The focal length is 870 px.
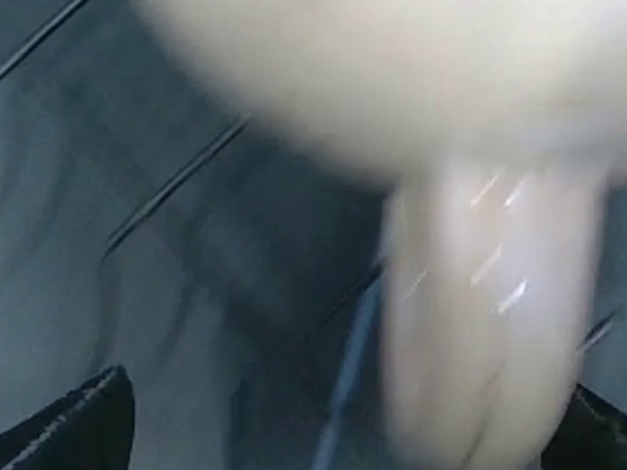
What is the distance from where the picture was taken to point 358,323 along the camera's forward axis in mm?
180

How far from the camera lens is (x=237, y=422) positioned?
18.0cm

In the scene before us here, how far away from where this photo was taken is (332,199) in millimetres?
180

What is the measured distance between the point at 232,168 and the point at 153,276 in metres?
0.028

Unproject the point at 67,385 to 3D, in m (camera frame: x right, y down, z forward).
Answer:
(-0.051, 0.031, 0.180)

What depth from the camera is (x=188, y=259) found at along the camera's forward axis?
0.179 metres

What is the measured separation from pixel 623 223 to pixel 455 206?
0.094 meters

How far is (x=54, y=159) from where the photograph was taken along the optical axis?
179 millimetres

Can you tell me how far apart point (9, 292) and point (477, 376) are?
110 millimetres

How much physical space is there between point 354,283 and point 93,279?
54mm

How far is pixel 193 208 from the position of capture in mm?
179

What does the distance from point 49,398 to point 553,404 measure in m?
0.111

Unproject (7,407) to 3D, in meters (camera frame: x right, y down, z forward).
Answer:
(-0.063, 0.036, 0.180)

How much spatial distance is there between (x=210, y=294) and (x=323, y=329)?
0.024m

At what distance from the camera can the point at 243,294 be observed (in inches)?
7.08

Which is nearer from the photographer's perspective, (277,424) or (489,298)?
(489,298)

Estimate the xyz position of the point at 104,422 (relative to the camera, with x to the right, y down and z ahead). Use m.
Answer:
(-0.032, 0.029, 0.133)

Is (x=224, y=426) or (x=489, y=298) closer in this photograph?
(x=489, y=298)

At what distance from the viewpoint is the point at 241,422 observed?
18.0 centimetres

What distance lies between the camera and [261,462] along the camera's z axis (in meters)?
0.181
